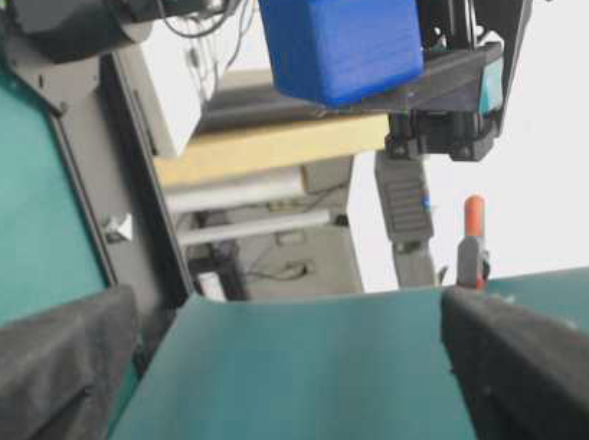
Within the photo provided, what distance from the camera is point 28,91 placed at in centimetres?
65.4

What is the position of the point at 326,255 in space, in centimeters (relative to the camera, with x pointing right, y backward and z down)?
(7.8, -230.1, 8.7)

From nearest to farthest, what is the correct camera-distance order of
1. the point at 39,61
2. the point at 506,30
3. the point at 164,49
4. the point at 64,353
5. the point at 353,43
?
the point at 64,353, the point at 353,43, the point at 506,30, the point at 39,61, the point at 164,49

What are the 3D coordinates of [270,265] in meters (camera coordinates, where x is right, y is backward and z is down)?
(-0.061, -2.334, 0.113)

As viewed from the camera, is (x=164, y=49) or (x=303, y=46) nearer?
(x=303, y=46)

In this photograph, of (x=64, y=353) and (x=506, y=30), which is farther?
(x=506, y=30)

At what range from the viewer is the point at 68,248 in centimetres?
68.6

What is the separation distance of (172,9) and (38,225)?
0.17 m

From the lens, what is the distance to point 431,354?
71.8cm

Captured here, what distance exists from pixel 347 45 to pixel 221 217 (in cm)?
161.7

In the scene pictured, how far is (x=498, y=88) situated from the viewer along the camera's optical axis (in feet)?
1.26

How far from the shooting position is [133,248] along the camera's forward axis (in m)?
0.80

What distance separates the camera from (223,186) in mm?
1793

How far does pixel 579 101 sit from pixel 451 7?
7.138 ft

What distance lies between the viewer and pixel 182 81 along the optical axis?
1020 millimetres

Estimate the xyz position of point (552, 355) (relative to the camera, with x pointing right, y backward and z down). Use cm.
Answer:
(3.1, -11.2, 1.6)

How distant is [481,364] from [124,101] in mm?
695

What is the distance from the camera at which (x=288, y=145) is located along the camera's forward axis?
5.649 ft

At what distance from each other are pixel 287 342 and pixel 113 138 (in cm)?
22.5

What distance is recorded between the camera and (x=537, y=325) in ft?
0.41

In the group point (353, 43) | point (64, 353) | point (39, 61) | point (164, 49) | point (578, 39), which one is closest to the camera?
point (64, 353)

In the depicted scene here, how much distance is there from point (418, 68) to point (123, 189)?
1.661ft

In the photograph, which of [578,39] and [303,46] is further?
[578,39]
